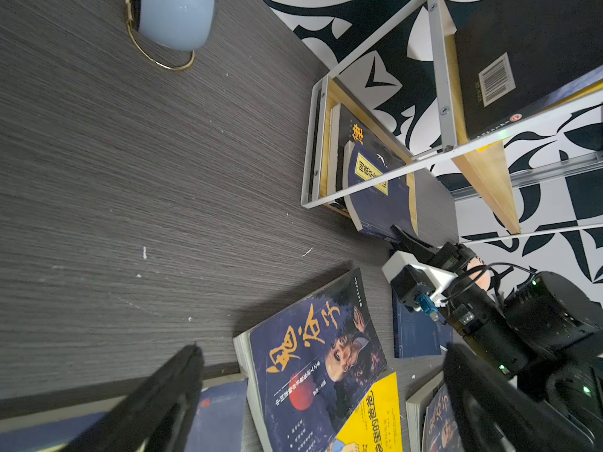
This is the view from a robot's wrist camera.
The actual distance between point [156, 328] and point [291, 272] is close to 15.1 centimeters.
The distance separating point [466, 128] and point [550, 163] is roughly 76.6 centimeters.
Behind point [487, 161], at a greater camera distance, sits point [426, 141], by 39.8 centimeters.
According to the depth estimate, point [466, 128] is 22.9 centimeters from the camera.
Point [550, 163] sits 69.9 centimeters from the camera.
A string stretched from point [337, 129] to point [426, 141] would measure 44.8 centimeters.
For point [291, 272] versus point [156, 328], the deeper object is point [291, 272].
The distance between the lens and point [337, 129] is 35.2 centimeters.
